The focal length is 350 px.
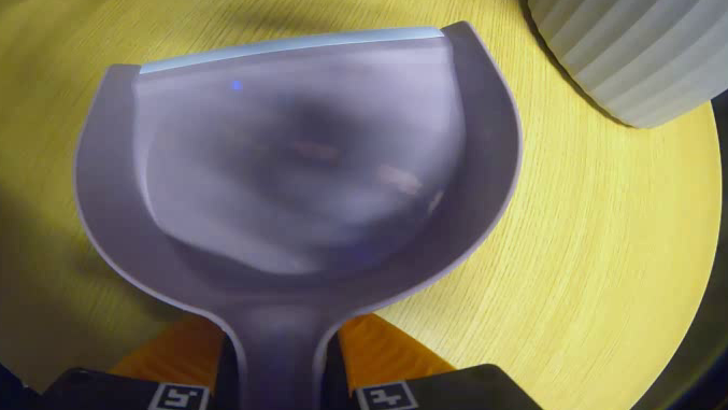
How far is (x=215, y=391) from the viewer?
0.08m

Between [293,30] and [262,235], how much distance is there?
14.6 cm

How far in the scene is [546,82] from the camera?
0.694ft

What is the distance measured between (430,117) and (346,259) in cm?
8.7

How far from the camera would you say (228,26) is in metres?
0.18

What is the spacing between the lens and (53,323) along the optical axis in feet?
0.46

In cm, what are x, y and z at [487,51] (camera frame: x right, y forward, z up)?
(6.3, 14.2, 7.7)

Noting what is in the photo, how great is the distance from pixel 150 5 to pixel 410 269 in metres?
0.26

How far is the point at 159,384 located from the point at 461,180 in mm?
148

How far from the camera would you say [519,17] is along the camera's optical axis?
222 millimetres

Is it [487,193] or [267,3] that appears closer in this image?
[487,193]

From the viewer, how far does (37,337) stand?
0.13m

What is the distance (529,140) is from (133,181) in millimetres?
230

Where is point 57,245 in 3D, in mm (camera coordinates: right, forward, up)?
(-180, 147, -39)

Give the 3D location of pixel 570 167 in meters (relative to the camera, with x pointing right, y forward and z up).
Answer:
(0.140, 0.200, 0.020)

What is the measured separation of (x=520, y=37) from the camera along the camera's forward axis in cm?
21.8

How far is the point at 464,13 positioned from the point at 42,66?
0.33 m

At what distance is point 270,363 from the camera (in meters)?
0.10

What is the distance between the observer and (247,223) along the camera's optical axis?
0.15m

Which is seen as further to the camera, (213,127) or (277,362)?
(213,127)
